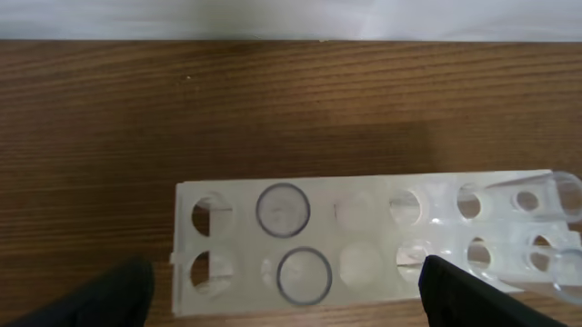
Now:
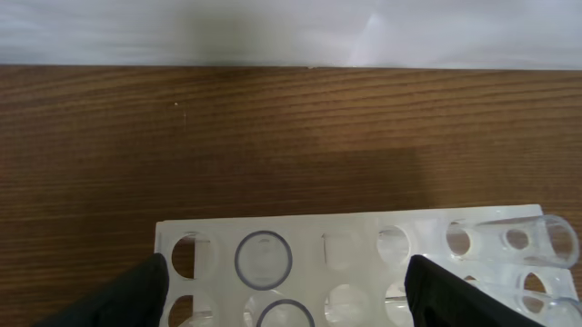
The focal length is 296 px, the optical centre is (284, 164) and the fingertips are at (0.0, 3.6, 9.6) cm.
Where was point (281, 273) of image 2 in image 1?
[301, 222]
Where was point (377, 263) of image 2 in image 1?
[389, 223]
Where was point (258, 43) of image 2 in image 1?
[268, 16]
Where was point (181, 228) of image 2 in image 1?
[201, 188]
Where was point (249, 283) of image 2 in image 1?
[269, 231]
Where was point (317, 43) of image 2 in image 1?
[328, 16]
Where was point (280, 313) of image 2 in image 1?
[296, 267]
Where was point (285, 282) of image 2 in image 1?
[304, 231]
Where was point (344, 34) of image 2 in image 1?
[356, 6]
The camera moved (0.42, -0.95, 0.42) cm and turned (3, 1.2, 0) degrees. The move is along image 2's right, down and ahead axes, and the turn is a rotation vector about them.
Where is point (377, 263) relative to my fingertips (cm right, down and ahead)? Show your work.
Same point in image 1: (389, 223)
Lens distortion: small
Corrected for the turn = (389, 223) rotated by (-3, -1.2, 0) degrees = (383, 239)
Shift in y = 239 − 263 = -24 px
Pixels from centre = 239 − 164 = 75 px
Depth = (focal length × move down − pixels from centre × move ahead) / shift = (296 × (-0.95) − 75 × 0.42) / (-24) = (-281.2 − 31.5) / (-24) = -312.7 / (-24) = 13.0 cm
Right of the camera = (x − centre x) × depth / focal length = (377 − 284) × 13.0 / 296 = 4.1 cm
Down from the camera = (y − centre y) × depth / focal length = (263 − 164) × 13.0 / 296 = 4.3 cm
Offset = (right, down, depth) − fingertips = (4.1, 4.3, 13.0) − (0.0, 3.6, 9.6) = (4.1, 0.7, 3.4) cm
Between the fingers? no
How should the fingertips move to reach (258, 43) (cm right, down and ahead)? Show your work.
Same point in image 1: (268, 16)
Lens distortion: small
Corrected for the turn = (268, 16) rotated by (-3, -1.2, 0) degrees = (262, 35)
Shift in y = 35 − 43 = -8 px, too small to triangulate
Estimated depth ≈ 24.0 cm
Right of the camera = (x − centre x) × depth / focal length = (258 − 284) × 24.0 / 296 = -2.1 cm
Down from the camera = (y − centre y) × depth / focal length = (43 − 164) × 24.0 / 296 = -9.8 cm
Offset = (right, down, depth) − fingertips = (-2.1, -9.8, 24.0) − (0.0, 3.6, 9.6) = (-2.1, -13.4, 14.4) cm
Between the fingers? no
